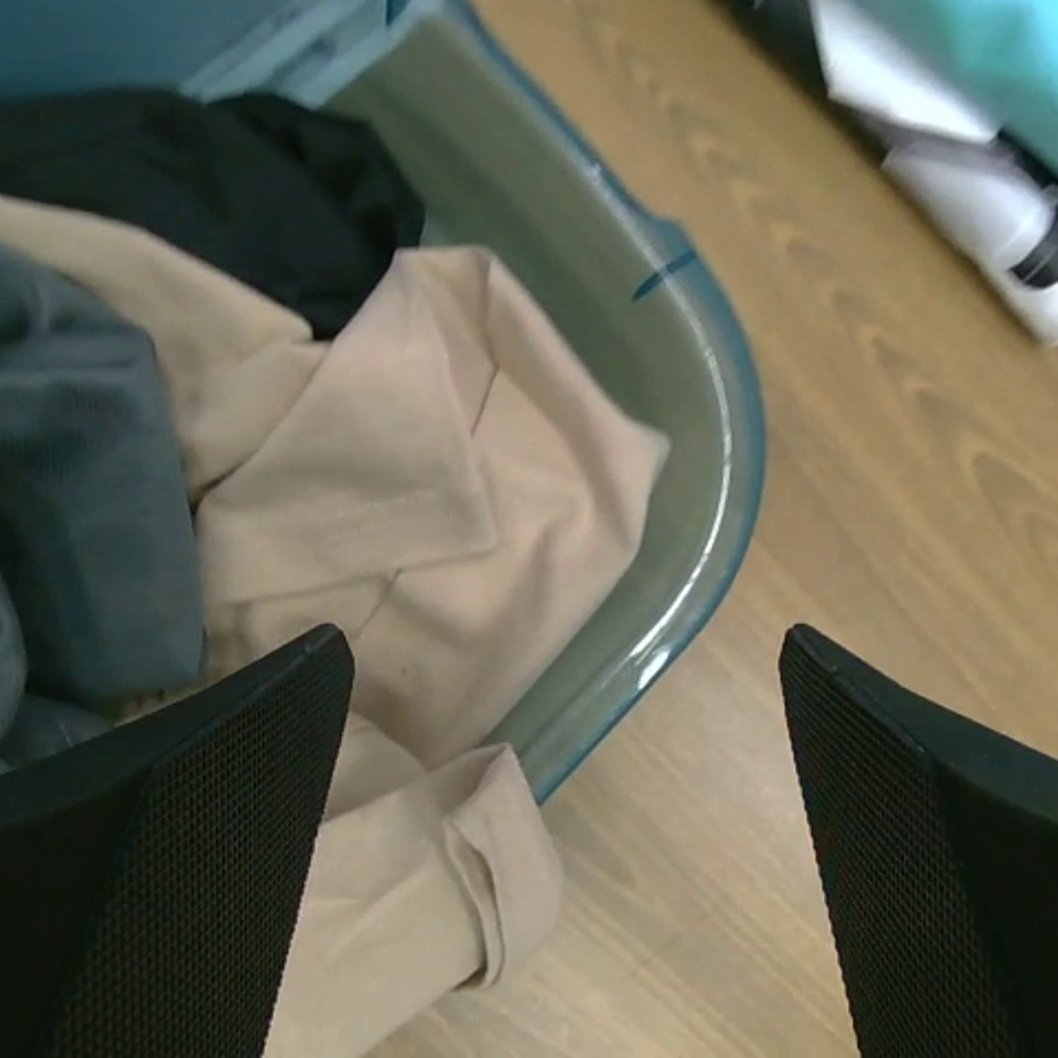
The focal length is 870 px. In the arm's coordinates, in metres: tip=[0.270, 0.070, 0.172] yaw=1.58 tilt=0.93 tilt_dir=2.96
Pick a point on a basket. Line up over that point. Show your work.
Basket: pixel (713, 441)
Spot straight below the gripper: (487, 616)
Offset right in the image ≈ 0.057 m
Offset up in the image ≈ 0.048 m
Image right, in the arm's axes = (cos(yaw), sin(yaw)) = (cos(1.58), sin(1.58)) = (-0.009, 1.000)
Image up, in the arm's axes = (-sin(yaw), cos(yaw)) = (-1.000, -0.009)
Move = offset right × image right + offset up × image up = 0.057 × (-0.009, 1.000) + 0.048 × (-1.000, -0.009) = (-0.049, 0.057) m
New position = tip + move = (0.270, 0.070) + (-0.049, 0.057) = (0.221, 0.127) m
Distance to move = √((-0.049)² + 0.057²) = 0.075 m
Lined up before the move (within 0.02 m)? 0.075 ≥ 0.02, so no
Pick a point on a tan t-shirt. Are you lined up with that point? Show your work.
Tan t-shirt: pixel (393, 483)
Spot straight below the gripper: (487, 616)
Offset right in the image ≈ -0.028 m
Offset up in the image ≈ 0.037 m
Image right, in the arm's axes = (cos(yaw), sin(yaw)) = (cos(1.58), sin(1.58)) = (-0.009, 1.000)
Image up, in the arm's axes = (-sin(yaw), cos(yaw)) = (-1.000, -0.009)
Move = offset right × image right + offset up × image up = -0.028 × (-0.009, 1.000) + 0.037 × (-1.000, -0.009) = (-0.037, -0.028) m
New position = tip + move = (0.270, 0.070) + (-0.037, -0.028) = (0.233, 0.042) m
Distance to move = √((-0.037)² + (-0.028)²) = 0.046 m
Lined up (within 0.02 m)? 0.046 ≥ 0.02, so no
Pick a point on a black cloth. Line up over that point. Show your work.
Black cloth: pixel (195, 188)
Spot straight below the gripper: (487, 616)
Offset right in the image ≈ -0.079 m
Offset up in the image ≈ 0.115 m
Image right, in the arm's axes = (cos(yaw), sin(yaw)) = (cos(1.58), sin(1.58)) = (-0.009, 1.000)
Image up, in the arm's axes = (-sin(yaw), cos(yaw)) = (-1.000, -0.009)
Move = offset right × image right + offset up × image up = -0.079 × (-0.009, 1.000) + 0.115 × (-1.000, -0.009) = (-0.114, -0.080) m
New position = tip + move = (0.270, 0.070) + (-0.114, -0.080) = (0.156, -0.010) m
Distance to move = √((-0.114)² + (-0.080)²) = 0.139 m
Lined up before the move (within 0.02 m)? 0.139 ≥ 0.02, so no
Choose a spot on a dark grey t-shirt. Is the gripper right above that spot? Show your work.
Dark grey t-shirt: pixel (18, 483)
Spot straight below the gripper: (487, 616)
Offset right in the image ≈ -0.111 m
Offset up in the image ≈ 0.034 m
Image right, in the arm's axes = (cos(yaw), sin(yaw)) = (cos(1.58), sin(1.58)) = (-0.009, 1.000)
Image up, in the arm's axes = (-sin(yaw), cos(yaw)) = (-1.000, -0.009)
Move = offset right × image right + offset up × image up = -0.111 × (-0.009, 1.000) + 0.034 × (-1.000, -0.009) = (-0.033, -0.111) m
New position = tip + move = (0.270, 0.070) + (-0.033, -0.111) = (0.237, -0.041) m
Distance to move = √((-0.033)² + (-0.111)²) = 0.116 m
Lined up (within 0.02 m)? 0.116 ≥ 0.02, so no
